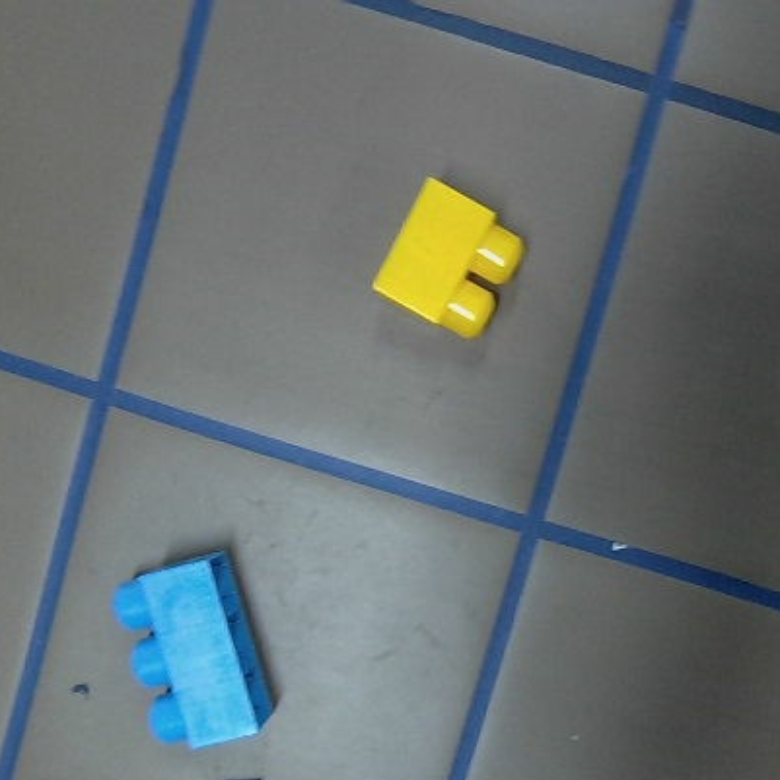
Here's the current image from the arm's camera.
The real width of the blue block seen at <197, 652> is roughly 6.1 cm.
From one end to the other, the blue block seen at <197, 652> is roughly 9.3 cm.
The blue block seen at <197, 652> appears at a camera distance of 46.1 cm.
